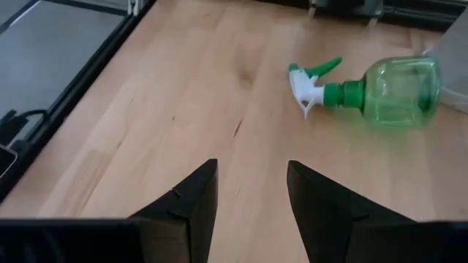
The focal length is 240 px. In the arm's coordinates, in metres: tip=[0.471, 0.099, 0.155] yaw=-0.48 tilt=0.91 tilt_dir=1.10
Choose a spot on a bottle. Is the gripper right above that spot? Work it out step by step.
Bottle: pixel (380, 92)
Spot straight below the gripper: (244, 231)
Offset right in the picture: about 0.157 m
Offset up in the picture: about 0.138 m
Picture right, in the arm's axes = (cos(yaw), sin(yaw)) = (cos(-0.48), sin(-0.48)) = (0.887, -0.462)
Picture up, in the arm's axes = (-sin(yaw), cos(yaw)) = (0.462, 0.887)
Move = offset right * picture right + offset up * picture up = 0.157 * (0.887, -0.462) + 0.138 * (0.462, 0.887) = (0.203, 0.050) m
Goal = tip + move = (0.471, 0.099) + (0.203, 0.050) = (0.674, 0.149) m
Distance to move = sqrt(0.203^2 + 0.050^2) = 0.209 m
Lined up (within 0.02 m)? 0.209 >= 0.02, so no
